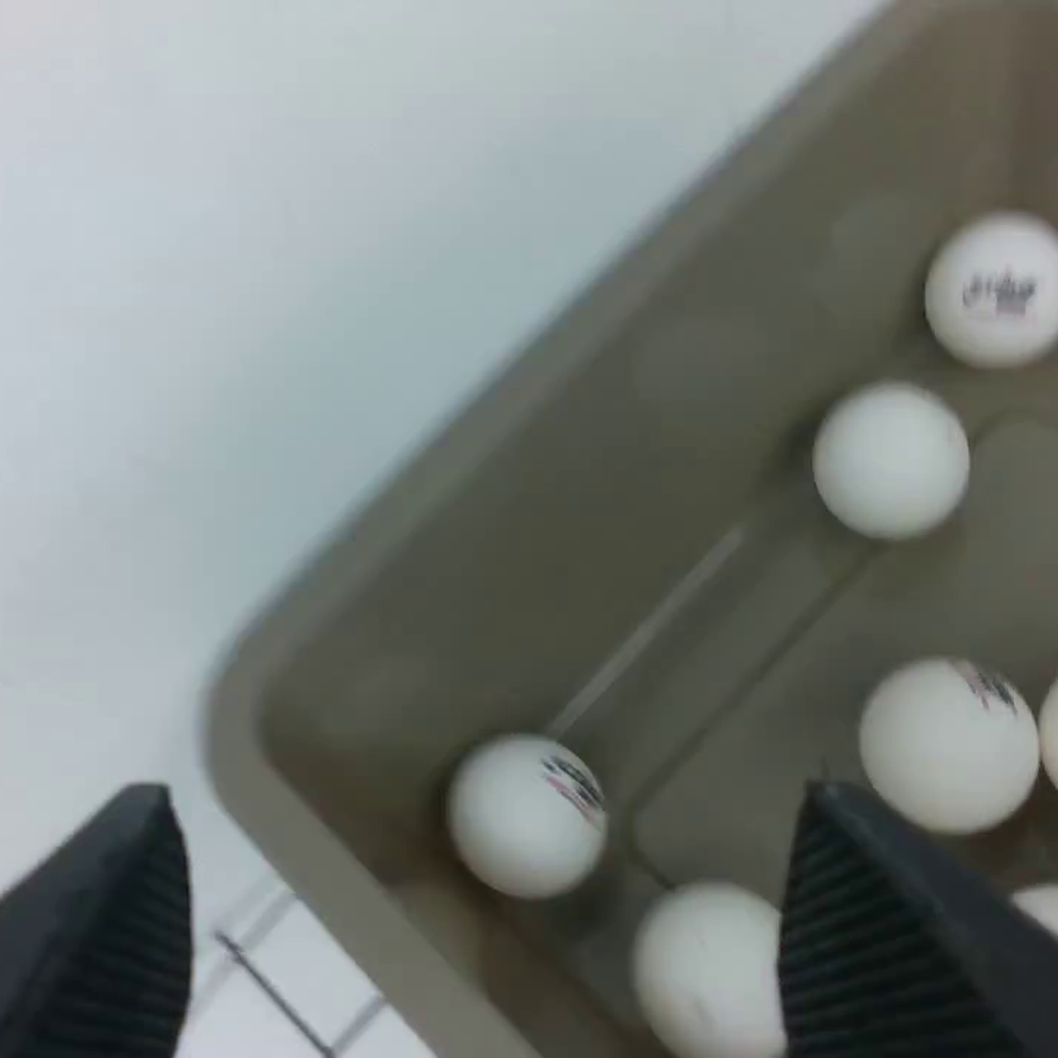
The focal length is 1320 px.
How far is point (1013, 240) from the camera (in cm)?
36.6
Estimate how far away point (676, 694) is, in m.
0.369
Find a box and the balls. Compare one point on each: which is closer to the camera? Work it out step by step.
Box: at (331, 647), depth ≈ 30.9 cm
Balls: at (891, 460), depth ≈ 35.0 cm
Comparison: 30.9 < 35.0
Closer: box
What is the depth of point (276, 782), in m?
0.289
